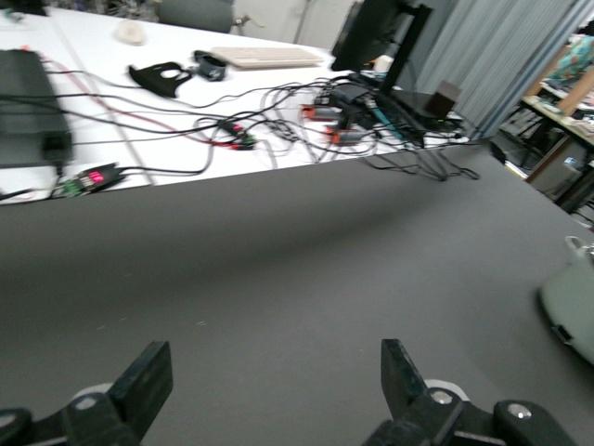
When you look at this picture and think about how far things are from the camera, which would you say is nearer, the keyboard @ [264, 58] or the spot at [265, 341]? The spot at [265, 341].
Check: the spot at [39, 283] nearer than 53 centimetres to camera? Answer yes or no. Yes
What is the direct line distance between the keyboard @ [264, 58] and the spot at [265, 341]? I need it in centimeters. It comes to 95.2 centimetres.
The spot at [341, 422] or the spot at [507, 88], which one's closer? The nearer one is the spot at [341, 422].
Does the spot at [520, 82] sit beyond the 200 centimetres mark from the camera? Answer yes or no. No
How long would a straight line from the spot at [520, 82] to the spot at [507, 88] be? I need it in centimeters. approx 5.0 centimetres
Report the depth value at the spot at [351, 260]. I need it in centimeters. The spot at [351, 260] sits about 60.7 centimetres away.
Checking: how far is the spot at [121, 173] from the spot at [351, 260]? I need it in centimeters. They're about 39.4 centimetres apart.
